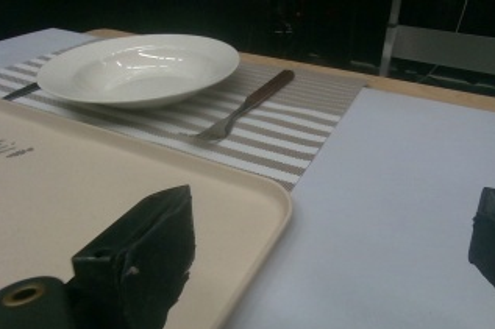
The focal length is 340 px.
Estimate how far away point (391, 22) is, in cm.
154.9
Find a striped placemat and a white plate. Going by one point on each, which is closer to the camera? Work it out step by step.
Striped placemat: at (274, 144), depth ≈ 32.1 cm
White plate: at (133, 72), depth ≈ 42.9 cm
Depths: 32.1 < 42.9
Closer: striped placemat
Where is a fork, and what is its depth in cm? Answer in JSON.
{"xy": [219, 131], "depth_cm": 33.3}
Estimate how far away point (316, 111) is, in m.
0.37
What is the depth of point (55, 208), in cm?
24.4
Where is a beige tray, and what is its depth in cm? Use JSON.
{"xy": [49, 194], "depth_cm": 25.5}
